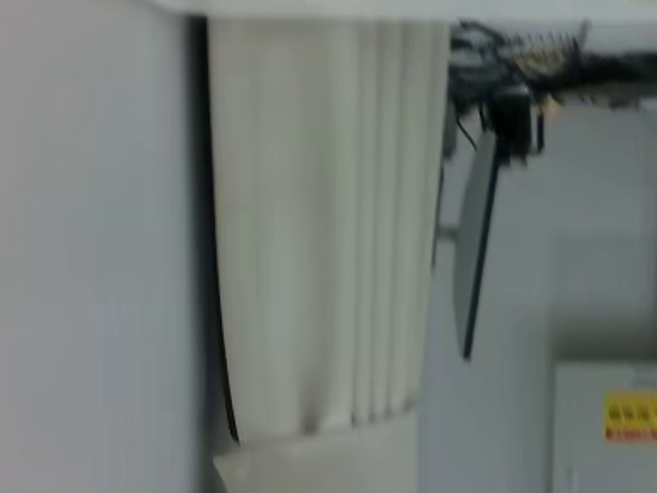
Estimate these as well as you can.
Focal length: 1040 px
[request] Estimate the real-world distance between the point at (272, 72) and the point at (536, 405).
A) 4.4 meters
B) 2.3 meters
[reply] B)
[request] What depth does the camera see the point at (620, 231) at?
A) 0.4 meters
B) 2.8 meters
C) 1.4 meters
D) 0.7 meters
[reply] B)
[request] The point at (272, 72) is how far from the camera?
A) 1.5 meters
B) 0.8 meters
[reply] B)
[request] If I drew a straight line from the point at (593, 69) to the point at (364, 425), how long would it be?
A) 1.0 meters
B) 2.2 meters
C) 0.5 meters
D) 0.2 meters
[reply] A)
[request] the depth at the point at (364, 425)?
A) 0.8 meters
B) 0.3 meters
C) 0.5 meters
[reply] A)
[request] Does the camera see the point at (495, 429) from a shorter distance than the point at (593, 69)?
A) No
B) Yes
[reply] A)
